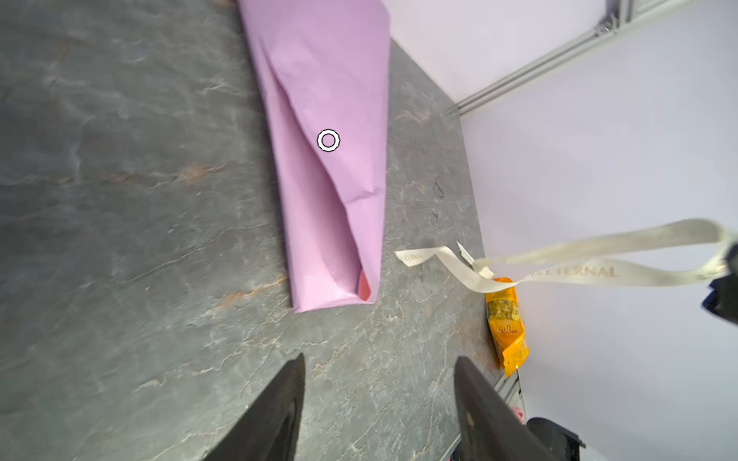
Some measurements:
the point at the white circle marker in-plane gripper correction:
Left 4 centimeters, up 4 centimeters.
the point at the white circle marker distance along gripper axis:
22 centimeters.
